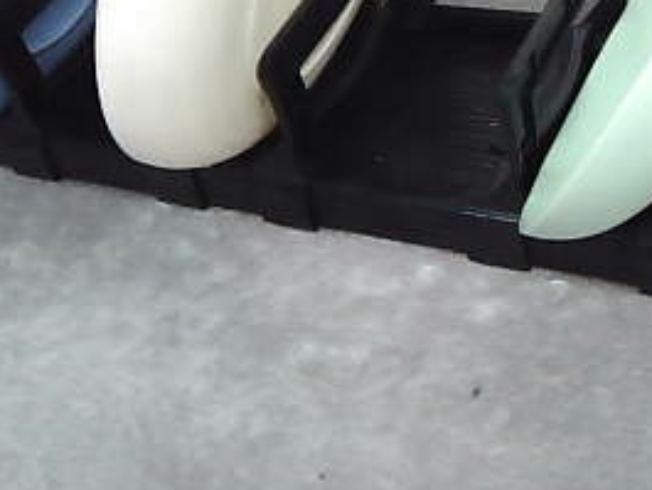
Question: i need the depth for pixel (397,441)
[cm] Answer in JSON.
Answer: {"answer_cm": 34.7}

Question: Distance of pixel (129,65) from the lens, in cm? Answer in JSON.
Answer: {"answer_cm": 33.6}

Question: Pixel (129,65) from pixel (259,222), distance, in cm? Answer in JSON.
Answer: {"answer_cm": 11.2}

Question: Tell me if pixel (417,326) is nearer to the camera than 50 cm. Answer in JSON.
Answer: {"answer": true}

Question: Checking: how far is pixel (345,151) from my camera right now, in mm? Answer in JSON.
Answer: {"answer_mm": 434}

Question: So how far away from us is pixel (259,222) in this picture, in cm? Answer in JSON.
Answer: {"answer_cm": 43.4}

